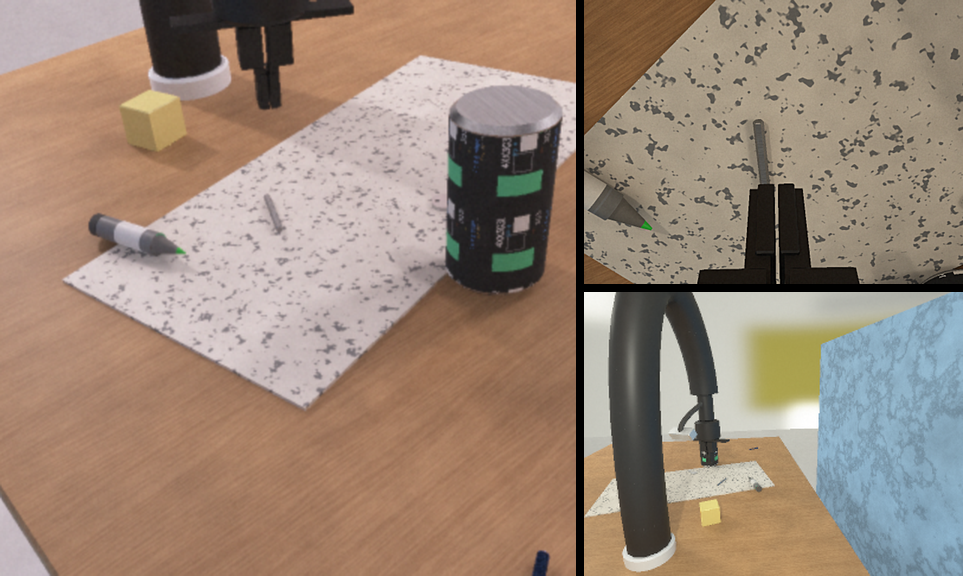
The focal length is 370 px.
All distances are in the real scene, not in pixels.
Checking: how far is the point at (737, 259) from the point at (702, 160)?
8.8 centimetres
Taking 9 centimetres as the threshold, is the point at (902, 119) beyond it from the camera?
Yes
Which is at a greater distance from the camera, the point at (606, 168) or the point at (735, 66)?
The point at (606, 168)
